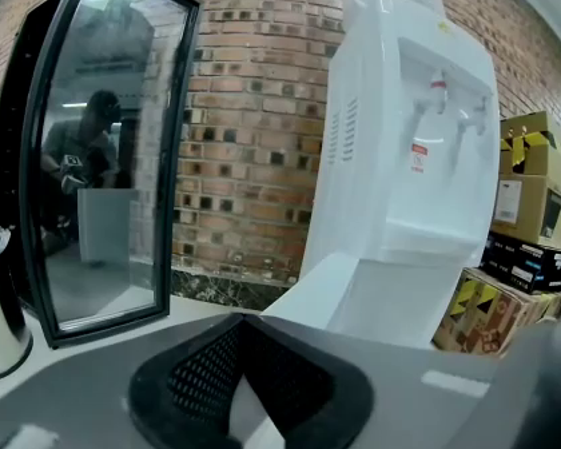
(1) depth from camera for point [267, 198]
Use centimetres. Reply in plain English.
Solution: Looks like 67.3cm.
(2) Distance from camera to point [201, 300]: does it exceed 30cm?
Solution: yep
(3) How far are point [83, 166] and point [55, 258] from each other, in centimetres? Reply in plain English.
Solution: roughly 23.2cm
(4) Which is farther away in this picture, point [286, 166] or point [83, 166]? Reply in plain English.
Solution: Farther: point [286, 166]
(5) More than 90cm between the camera and point [138, 177]?
Solution: nope
(6) Tell me the distance between point [267, 198] and point [138, 177]. Use centimetres. Reply in plain English.
Solution: Around 40.7cm, point to point.
